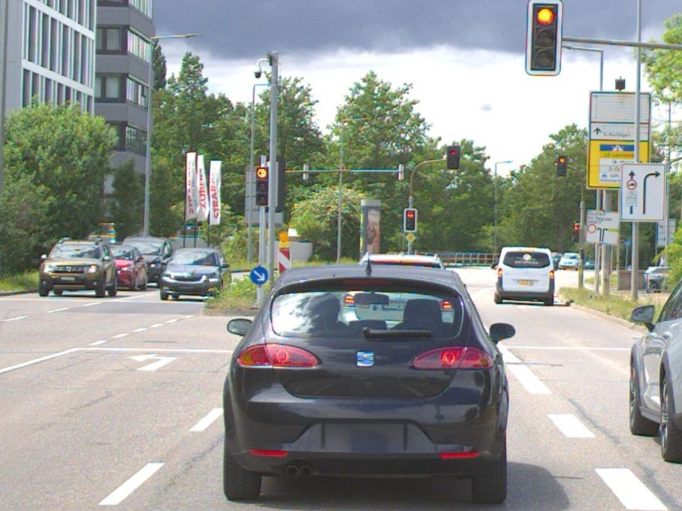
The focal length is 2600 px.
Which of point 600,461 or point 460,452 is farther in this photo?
point 600,461

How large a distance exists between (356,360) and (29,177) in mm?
66371

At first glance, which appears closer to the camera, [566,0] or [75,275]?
[566,0]

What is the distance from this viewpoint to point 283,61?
6490 centimetres

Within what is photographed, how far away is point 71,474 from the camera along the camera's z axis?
17.5 meters

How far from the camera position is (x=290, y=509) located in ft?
50.6

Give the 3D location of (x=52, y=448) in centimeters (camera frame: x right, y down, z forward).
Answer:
(-215, 143, 1952)

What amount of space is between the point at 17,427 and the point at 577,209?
50779 mm

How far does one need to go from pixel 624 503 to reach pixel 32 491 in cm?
373

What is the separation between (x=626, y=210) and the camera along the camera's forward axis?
7813 cm

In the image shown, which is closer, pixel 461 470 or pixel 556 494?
pixel 461 470

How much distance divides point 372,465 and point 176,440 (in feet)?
19.8

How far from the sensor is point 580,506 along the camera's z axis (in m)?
15.9

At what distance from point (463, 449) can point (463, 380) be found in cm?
39

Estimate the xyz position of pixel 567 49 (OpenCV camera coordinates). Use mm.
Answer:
(4112, -3718, 47192)

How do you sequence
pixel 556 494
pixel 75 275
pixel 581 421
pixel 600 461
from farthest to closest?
pixel 75 275 → pixel 581 421 → pixel 600 461 → pixel 556 494

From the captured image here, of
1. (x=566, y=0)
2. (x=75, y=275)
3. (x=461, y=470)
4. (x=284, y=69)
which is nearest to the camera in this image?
(x=461, y=470)

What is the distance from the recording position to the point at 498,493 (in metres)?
15.4

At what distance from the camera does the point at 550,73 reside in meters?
47.2

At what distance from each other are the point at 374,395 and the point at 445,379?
0.42 metres

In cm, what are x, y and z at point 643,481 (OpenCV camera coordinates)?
(206, 153, 1759)

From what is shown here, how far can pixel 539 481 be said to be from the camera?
17661mm

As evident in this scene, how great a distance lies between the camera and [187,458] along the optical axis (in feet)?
62.8
